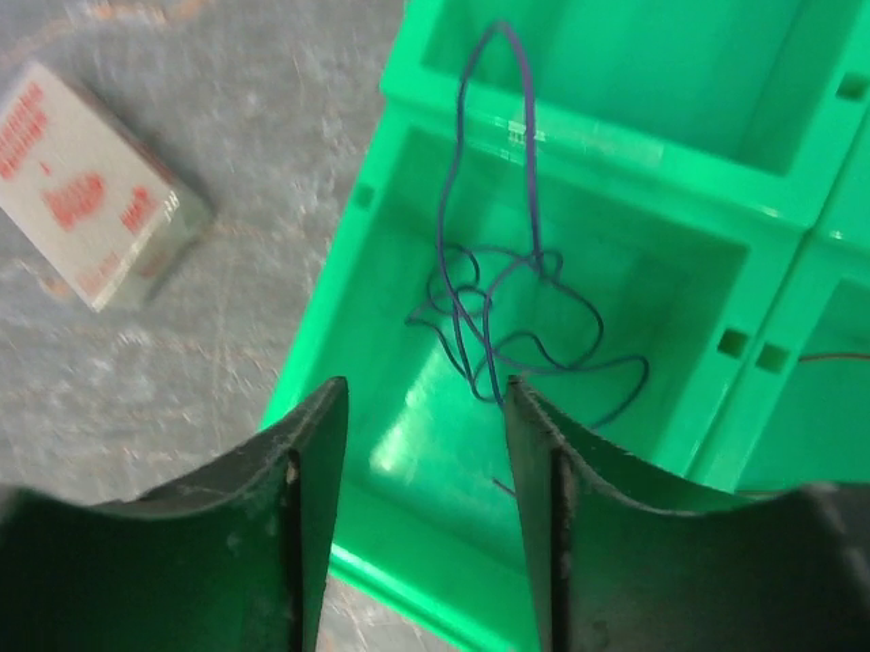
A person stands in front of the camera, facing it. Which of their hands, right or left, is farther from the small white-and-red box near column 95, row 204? Left
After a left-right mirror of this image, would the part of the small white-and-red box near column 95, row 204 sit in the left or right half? Right
